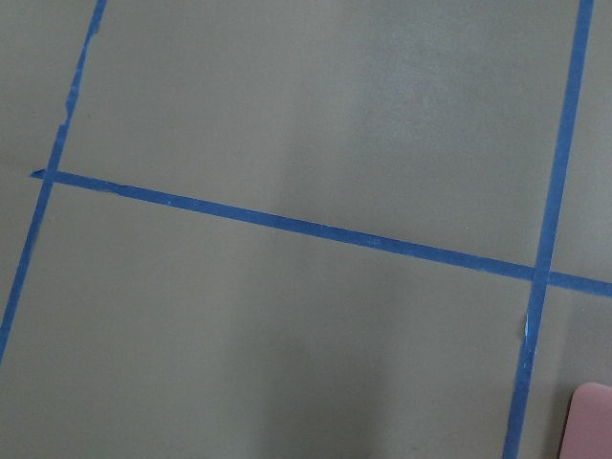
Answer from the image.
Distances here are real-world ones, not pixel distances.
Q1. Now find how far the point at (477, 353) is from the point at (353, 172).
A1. roughly 15.9 cm

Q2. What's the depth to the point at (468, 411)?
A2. roughly 30.8 cm

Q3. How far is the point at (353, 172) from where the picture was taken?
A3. roughly 34.1 cm

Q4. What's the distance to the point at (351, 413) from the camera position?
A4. roughly 31.9 cm

